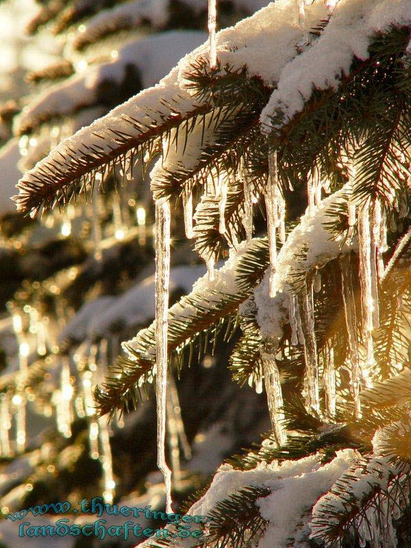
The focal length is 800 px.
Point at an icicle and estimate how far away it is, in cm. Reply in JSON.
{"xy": [161, 329], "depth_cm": 72.3}
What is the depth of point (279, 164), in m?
0.60
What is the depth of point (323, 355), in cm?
74.9
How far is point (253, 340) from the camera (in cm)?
75.3
